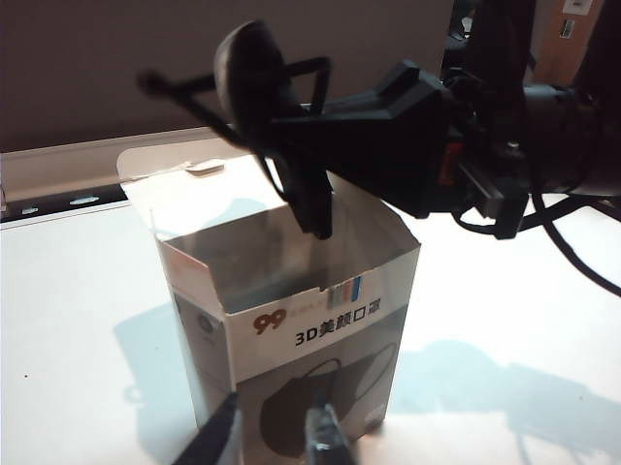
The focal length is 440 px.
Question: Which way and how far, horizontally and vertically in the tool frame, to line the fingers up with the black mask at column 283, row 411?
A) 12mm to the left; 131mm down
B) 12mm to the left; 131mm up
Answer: A) 12mm to the left; 131mm down

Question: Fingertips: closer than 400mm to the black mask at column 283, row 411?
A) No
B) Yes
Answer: B) Yes

